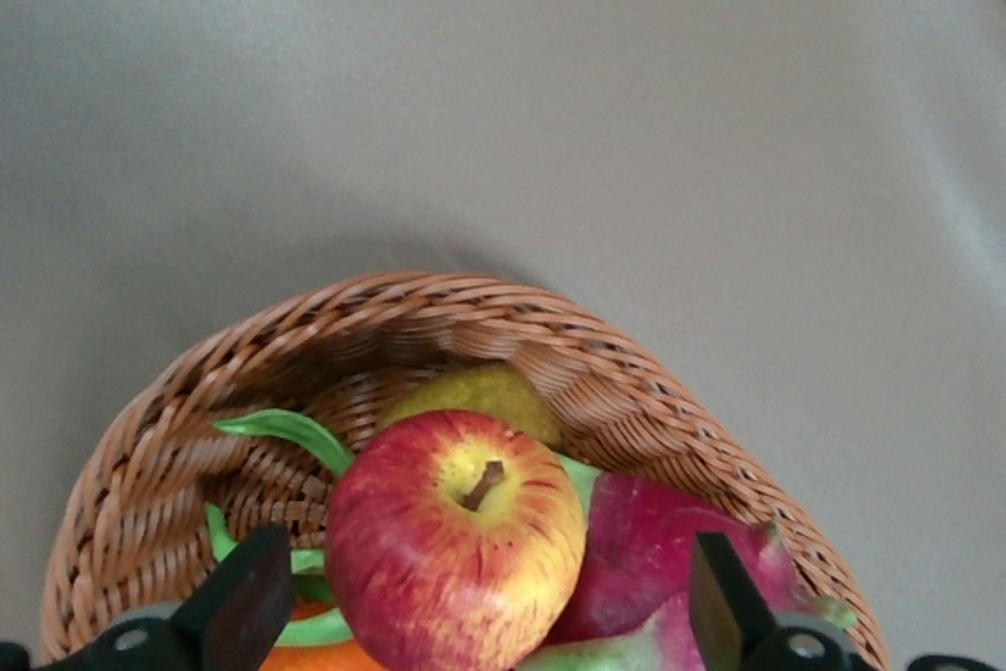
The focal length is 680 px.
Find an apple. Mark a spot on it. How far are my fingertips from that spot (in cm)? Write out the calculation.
Where the fingertips would meet: at (492, 568), depth ≈ 16.4 cm
Apple: at (456, 531), depth ≈ 16.7 cm
Ahead = object depth - fingertip depth = 16.7 - 16.4 = 0.3 cm
Right of the fingertips ≈ -0.9 cm
Down from the fingertips ≈ -0.8 cm
Total distance = √(ahead² + right² + down²) = √(0.3² + (-0.9)² + (-0.8)²) = 1.2 cm
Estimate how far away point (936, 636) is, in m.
0.343
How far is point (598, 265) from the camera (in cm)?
29.8
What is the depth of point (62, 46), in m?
0.253
